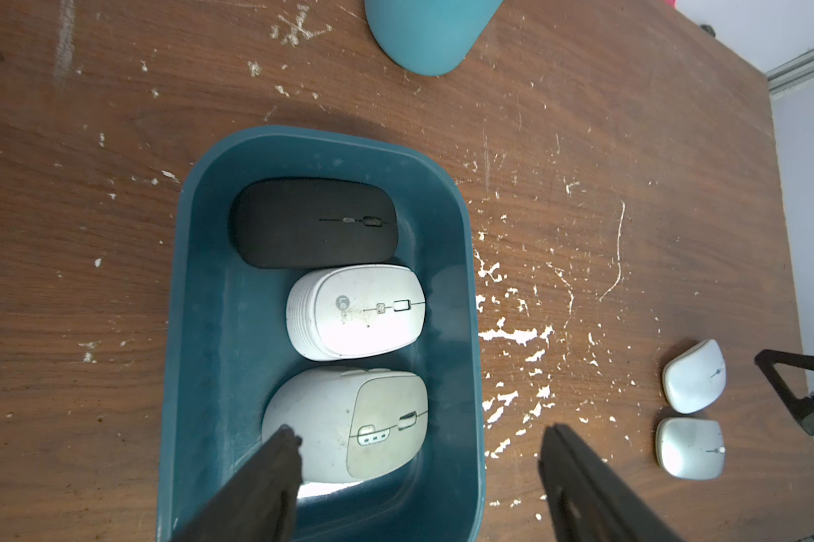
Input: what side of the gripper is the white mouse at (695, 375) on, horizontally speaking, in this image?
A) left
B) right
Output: B
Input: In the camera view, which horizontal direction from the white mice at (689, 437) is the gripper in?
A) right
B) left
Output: B
